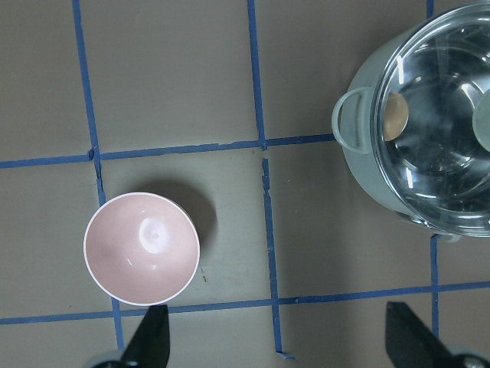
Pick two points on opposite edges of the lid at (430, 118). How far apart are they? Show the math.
Actual size ≈ 21.2 cm
Opposite edges: (430, 21), (430, 224)
Size in the image = 224 - 21 = 203 px
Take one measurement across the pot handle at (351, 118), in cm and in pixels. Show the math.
Actual size ≈ 6.5 cm
Opposite edges: (350, 151), (352, 89)
Size in the image = sqrt((352 - 350)^2 + (151 - 89)^2) = 62 px
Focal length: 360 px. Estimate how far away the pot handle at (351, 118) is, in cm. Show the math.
Depth = focal length * actual size / size in the image = 360 * 6.5 / 62 = 37.7 cm
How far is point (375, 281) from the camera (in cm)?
53.2
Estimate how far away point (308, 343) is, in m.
0.544
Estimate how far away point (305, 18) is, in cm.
48.6
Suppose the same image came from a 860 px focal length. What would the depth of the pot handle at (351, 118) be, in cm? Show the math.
Depth = focal length * actual size / size in the image = 860 * 6.5 / 62 = 90.2 cm
